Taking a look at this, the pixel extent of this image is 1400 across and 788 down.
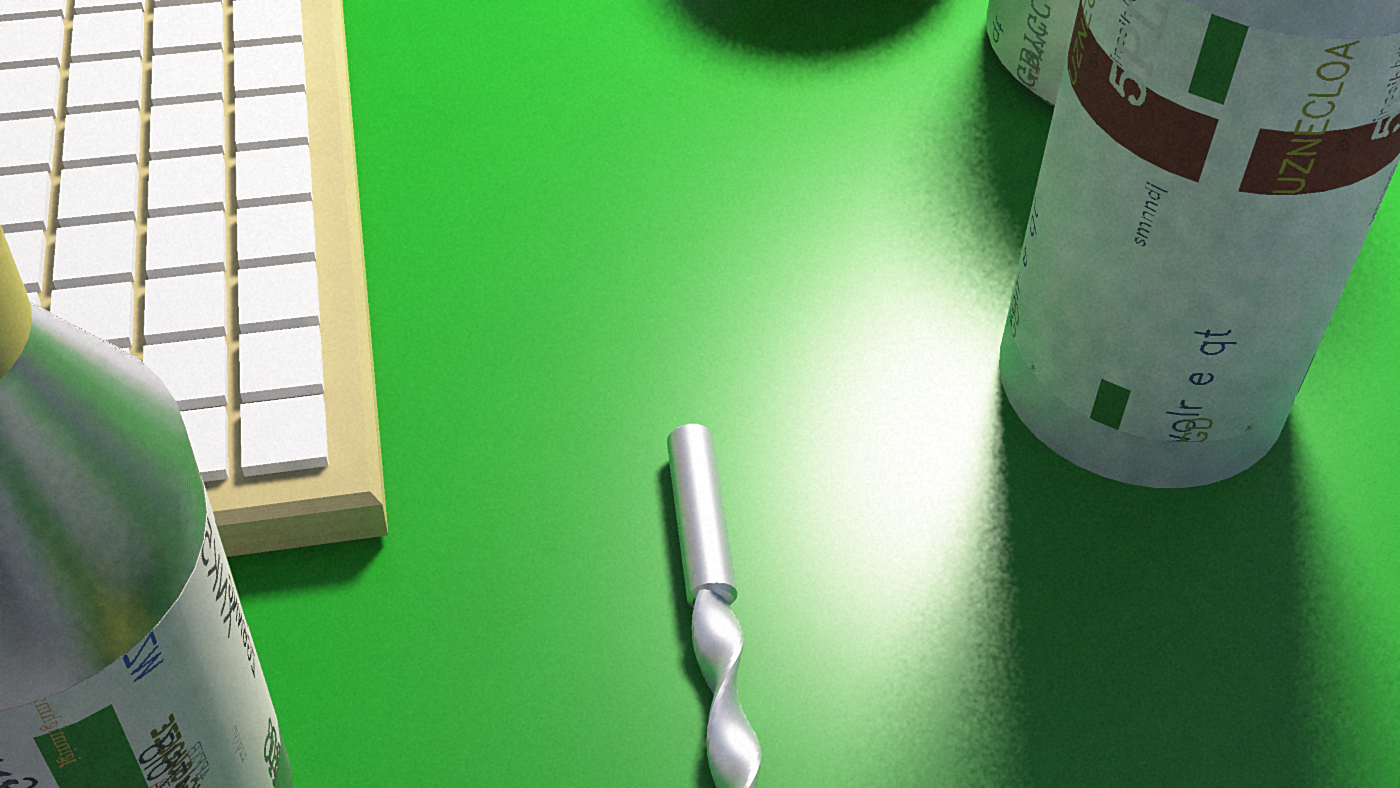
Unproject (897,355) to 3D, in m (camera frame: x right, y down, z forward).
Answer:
(0.043, -0.008, 0.376)

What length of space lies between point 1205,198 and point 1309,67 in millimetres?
31

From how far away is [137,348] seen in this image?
1.159ft

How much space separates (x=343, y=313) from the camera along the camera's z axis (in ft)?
1.185

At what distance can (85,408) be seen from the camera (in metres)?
0.218

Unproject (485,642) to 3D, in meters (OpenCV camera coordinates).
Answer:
(-0.040, 0.047, 0.325)

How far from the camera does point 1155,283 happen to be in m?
0.314

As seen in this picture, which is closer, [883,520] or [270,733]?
[270,733]

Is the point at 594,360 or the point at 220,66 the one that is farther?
the point at 220,66

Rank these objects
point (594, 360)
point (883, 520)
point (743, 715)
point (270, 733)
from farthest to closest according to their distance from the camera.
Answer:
point (594, 360)
point (883, 520)
point (743, 715)
point (270, 733)

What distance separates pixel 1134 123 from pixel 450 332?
15.6cm

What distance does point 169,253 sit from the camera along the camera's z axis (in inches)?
14.46

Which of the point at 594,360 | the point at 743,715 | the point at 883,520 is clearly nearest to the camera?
the point at 743,715

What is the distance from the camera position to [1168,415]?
33.7cm

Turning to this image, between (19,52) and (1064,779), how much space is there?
29.0cm

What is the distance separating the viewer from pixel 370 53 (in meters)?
0.440

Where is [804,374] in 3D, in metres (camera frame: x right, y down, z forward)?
(0.023, -0.004, 0.372)

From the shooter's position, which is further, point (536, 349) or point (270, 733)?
point (536, 349)

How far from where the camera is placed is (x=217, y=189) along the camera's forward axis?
38.1cm

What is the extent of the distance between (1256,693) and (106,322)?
23.8 centimetres

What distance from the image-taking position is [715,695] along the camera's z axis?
1.013 ft

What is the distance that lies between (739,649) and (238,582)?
0.098 m

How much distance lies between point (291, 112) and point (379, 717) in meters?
0.154
